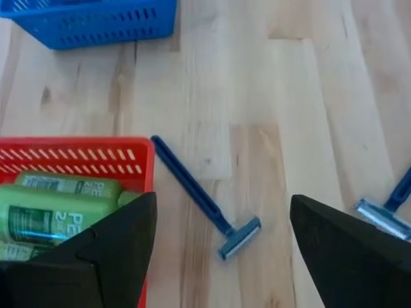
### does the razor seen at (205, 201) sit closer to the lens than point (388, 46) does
Yes.

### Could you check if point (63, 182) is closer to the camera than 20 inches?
Yes.

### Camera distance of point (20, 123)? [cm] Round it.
24

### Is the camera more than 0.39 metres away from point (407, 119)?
No.

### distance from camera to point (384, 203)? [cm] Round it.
21

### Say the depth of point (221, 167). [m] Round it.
0.23

